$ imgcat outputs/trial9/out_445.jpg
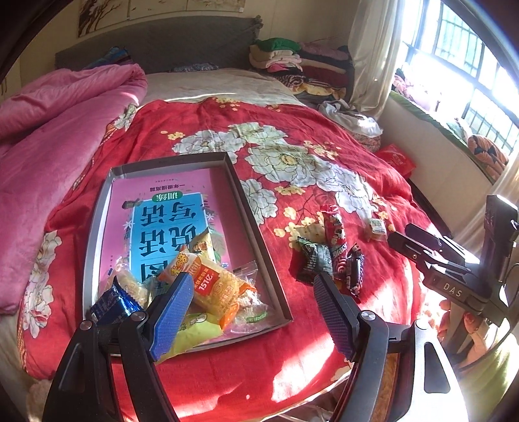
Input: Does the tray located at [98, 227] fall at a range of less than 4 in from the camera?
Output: no
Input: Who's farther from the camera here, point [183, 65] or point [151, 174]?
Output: point [183, 65]
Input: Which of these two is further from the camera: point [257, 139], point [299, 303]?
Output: point [257, 139]
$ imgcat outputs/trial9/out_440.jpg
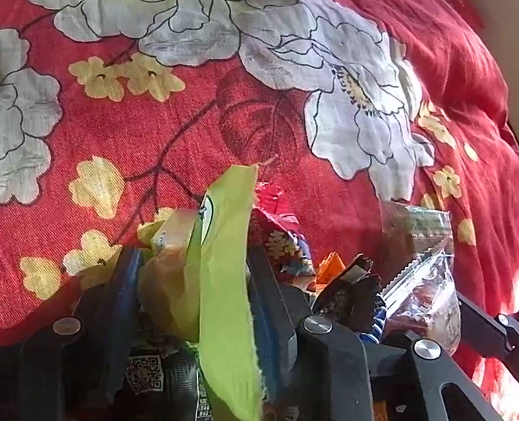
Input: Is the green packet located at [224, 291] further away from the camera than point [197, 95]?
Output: no
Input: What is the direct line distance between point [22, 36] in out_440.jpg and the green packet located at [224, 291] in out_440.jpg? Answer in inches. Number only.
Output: 5.9
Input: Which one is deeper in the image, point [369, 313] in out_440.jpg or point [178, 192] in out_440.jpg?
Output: point [178, 192] in out_440.jpg
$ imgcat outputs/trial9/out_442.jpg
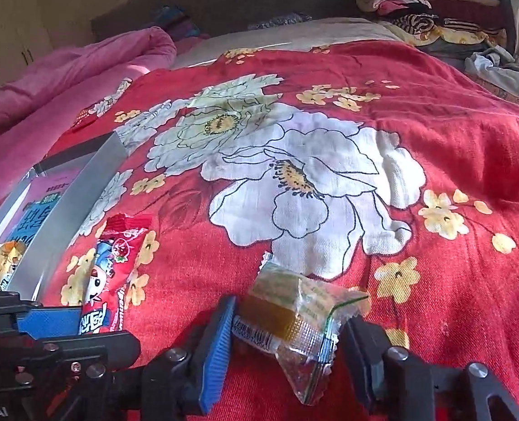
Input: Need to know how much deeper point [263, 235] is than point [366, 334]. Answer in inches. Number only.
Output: 2.7
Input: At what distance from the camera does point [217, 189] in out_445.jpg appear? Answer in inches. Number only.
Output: 12.7
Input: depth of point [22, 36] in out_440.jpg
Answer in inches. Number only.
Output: 5.1
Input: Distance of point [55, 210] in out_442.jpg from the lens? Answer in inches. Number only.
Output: 8.0
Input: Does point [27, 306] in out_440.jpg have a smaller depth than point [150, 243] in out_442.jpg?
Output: yes
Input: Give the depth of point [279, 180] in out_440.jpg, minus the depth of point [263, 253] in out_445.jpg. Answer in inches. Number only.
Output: -3.3
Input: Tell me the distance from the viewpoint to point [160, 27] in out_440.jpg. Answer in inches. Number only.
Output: 6.3
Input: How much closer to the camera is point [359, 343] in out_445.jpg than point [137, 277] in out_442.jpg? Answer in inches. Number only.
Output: 3.5
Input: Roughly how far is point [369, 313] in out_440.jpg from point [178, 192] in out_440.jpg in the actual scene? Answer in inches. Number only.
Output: 3.3
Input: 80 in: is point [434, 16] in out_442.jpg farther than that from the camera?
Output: no
